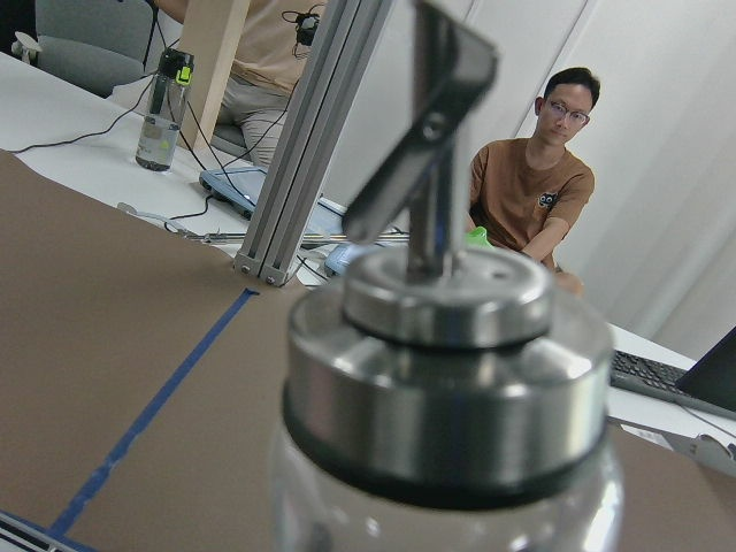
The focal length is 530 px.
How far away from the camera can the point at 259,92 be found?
1.56m

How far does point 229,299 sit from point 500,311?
0.45m

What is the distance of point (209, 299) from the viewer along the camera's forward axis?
57.3cm

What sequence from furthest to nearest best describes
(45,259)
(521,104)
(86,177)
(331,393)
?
1. (521,104)
2. (86,177)
3. (45,259)
4. (331,393)

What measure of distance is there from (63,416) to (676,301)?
8.372ft

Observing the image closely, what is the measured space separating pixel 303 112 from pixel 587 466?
1.448ft

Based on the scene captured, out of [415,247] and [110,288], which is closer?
[415,247]

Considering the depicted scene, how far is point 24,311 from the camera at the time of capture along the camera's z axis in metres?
0.45

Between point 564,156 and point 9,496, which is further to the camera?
point 564,156

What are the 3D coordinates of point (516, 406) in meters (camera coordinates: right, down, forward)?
(0.050, 0.045, 0.179)

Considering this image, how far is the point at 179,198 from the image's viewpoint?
39.42 inches

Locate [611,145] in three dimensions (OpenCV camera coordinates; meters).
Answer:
(1.077, -0.574, 2.369)

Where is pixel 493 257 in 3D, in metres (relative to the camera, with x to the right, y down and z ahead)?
(0.055, -0.008, 0.235)

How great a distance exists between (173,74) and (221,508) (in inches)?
33.95

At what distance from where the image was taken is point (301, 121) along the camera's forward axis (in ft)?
1.85

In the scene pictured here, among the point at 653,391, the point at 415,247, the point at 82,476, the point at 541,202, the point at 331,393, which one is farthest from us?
the point at 541,202

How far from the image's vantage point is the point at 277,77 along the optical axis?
1565mm

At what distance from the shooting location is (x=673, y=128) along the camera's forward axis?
231.2 cm

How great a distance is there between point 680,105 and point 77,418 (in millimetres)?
2581

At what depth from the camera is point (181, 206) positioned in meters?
0.97

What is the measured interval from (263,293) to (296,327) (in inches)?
16.73

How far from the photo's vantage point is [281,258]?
0.62 meters

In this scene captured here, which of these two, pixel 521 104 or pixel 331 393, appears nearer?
pixel 331 393
